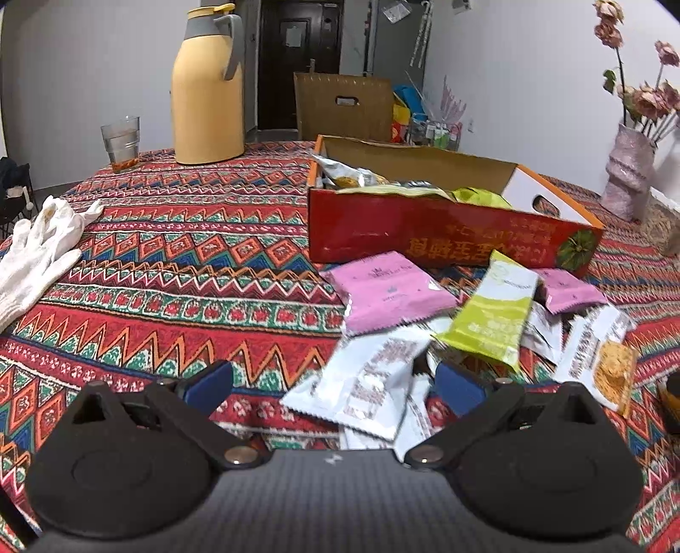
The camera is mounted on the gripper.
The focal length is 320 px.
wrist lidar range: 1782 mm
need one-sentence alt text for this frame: A black gripper faces a pile of wrapped snacks and an open red box on a patterned tablecloth.
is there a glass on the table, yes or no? Yes, there's a clear glass near the back left of the table.
Between the yellow thermos jug near <208, 89> and the red cardboard box near <425, 234>, what's closest to the camera? The red cardboard box is nearer the lens.
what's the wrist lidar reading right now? The wrist lidar reads 1782 mm.
I'd like to know the distance between point <553, 249> and point <507, 215>. Approximately 8.0 centimeters.
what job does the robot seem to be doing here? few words sorting or boxing snack packets
Depth estimate for the large pink packet near <387, 292>, please. Approximately 20.7 centimeters.
depth of the white printed packet near <370, 383> The depth is 15.1 centimeters.
